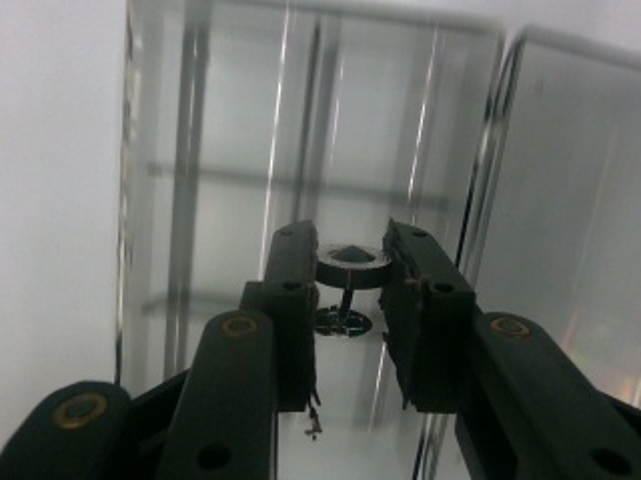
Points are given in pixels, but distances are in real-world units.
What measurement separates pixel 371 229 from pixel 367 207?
0.034 feet

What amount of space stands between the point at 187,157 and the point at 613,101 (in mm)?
187

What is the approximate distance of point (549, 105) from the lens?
19.1 centimetres

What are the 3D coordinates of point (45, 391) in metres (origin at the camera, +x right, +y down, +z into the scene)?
(-0.138, 0.076, 0.213)

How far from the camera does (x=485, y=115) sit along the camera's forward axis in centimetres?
19.0

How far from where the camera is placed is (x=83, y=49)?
0.589 feet

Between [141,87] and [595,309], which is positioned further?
[595,309]

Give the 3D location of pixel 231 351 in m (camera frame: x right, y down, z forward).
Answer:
(-0.013, 0.017, 0.065)

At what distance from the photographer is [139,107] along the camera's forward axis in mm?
185

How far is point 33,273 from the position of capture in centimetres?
20.0

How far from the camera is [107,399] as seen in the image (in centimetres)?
5.7

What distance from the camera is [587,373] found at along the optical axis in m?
0.218

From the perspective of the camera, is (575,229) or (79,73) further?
(575,229)

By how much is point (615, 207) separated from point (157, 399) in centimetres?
21.4

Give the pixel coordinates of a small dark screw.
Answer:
[349, 265]

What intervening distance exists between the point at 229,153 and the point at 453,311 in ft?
0.458

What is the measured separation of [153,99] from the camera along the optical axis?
185 millimetres
